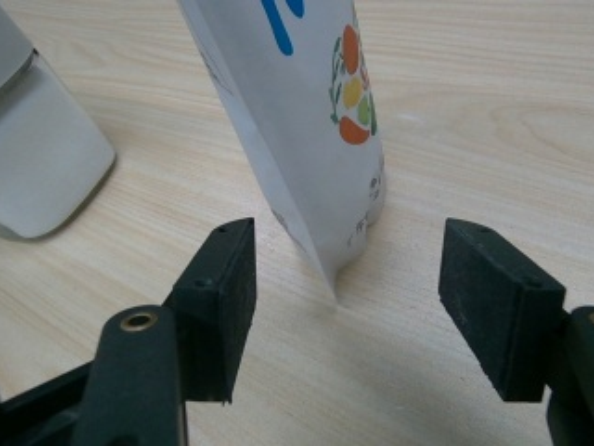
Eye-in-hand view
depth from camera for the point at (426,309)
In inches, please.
5.6 inches
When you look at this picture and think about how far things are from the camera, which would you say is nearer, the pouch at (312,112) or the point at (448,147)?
the pouch at (312,112)
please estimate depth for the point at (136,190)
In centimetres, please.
21.5 centimetres
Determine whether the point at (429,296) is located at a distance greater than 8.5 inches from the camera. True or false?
false
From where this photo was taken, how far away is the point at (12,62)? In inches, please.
6.7 inches
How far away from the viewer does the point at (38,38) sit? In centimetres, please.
36.9 centimetres
